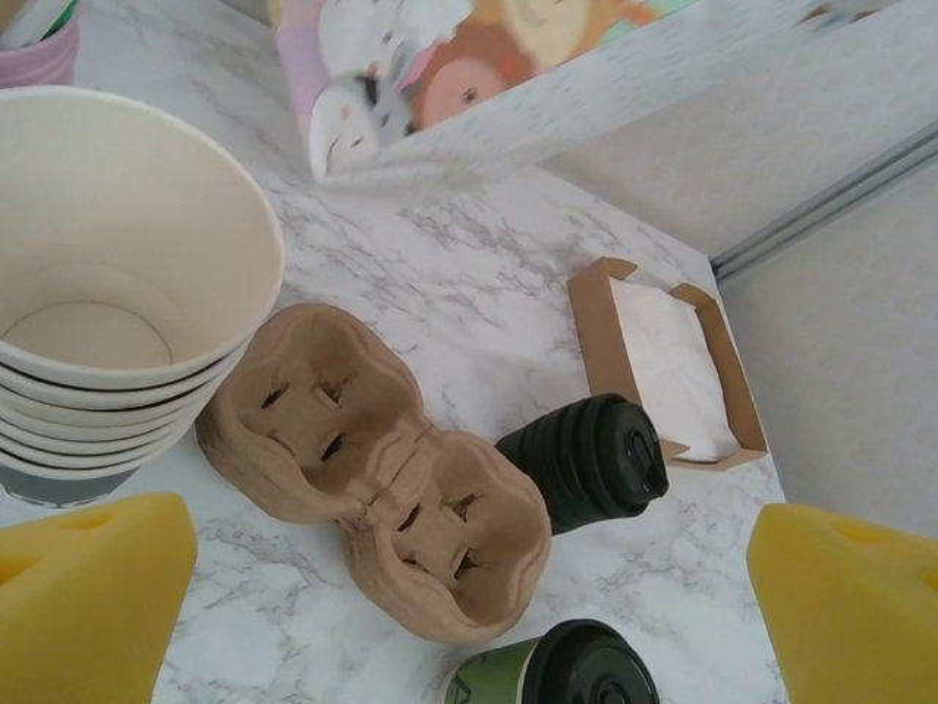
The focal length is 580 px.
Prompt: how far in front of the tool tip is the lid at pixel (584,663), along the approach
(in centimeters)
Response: 10.4

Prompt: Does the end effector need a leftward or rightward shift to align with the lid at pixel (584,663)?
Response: right

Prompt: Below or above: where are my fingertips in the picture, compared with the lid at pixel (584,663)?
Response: above

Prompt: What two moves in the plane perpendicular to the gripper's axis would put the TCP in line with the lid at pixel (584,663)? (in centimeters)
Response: right 5.6 and down 20.5

